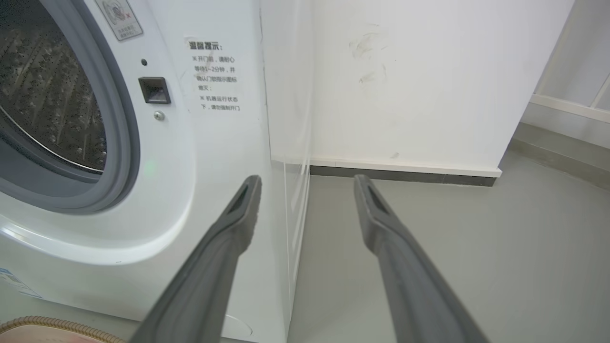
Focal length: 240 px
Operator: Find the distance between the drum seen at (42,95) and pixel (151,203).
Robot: 45.2 cm
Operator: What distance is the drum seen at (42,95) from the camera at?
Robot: 46.1 cm
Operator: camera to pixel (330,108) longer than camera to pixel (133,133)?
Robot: Yes
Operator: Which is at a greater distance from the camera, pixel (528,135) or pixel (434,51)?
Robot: Pixel (528,135)
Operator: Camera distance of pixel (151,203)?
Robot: 27.7 cm
